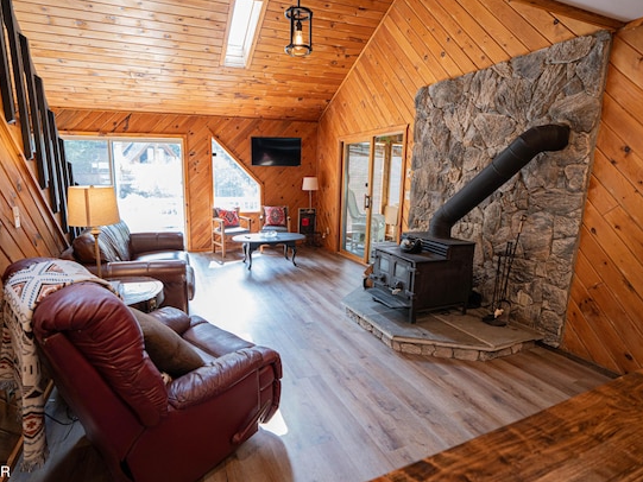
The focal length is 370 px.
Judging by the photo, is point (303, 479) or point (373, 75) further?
point (373, 75)

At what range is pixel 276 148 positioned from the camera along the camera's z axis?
7113 millimetres

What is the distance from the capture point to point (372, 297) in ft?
12.8

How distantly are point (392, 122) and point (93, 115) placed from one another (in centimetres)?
480

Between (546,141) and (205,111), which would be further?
(205,111)

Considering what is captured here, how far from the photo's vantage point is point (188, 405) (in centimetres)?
151

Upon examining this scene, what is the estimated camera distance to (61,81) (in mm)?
4960

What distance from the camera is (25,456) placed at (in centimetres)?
133

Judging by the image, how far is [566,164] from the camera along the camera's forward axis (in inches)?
120

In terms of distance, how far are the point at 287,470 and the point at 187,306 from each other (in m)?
1.96

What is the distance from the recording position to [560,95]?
10.0ft

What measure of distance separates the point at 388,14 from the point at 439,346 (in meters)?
4.25

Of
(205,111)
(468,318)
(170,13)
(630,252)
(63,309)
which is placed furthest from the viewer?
(205,111)

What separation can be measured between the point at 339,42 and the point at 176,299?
166 inches

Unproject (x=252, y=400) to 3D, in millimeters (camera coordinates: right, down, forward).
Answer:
(-352, 809, 1838)

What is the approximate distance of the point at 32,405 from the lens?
1.34 m

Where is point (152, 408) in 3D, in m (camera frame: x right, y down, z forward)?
(-0.63, 0.63, 1.34)

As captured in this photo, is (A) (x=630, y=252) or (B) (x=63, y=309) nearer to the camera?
(B) (x=63, y=309)

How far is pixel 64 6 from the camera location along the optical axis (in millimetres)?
3862

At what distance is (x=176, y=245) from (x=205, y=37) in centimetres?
269

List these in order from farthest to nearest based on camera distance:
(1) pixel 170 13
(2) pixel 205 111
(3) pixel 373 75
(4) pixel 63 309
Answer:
(2) pixel 205 111 → (3) pixel 373 75 → (1) pixel 170 13 → (4) pixel 63 309

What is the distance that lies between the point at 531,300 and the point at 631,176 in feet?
4.06

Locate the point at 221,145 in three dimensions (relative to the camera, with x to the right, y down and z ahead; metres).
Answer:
(-1.86, -1.78, 6.72)
